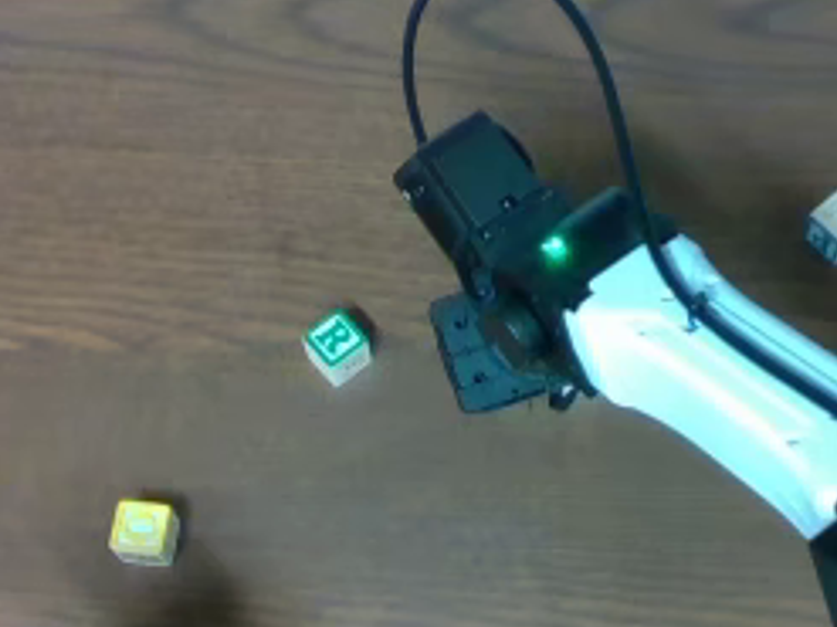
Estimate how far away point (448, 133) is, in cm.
71.4
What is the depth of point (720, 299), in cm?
61.4
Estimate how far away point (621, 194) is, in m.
0.677
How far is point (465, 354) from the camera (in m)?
0.834
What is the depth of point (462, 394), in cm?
83.2
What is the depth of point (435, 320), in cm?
83.2
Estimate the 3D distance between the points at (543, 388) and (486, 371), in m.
0.033
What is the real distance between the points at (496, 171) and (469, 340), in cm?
13.9
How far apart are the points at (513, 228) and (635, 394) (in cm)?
12.1
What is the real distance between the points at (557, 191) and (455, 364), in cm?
14.5
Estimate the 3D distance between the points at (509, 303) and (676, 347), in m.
0.096
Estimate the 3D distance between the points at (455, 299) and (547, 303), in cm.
20.0
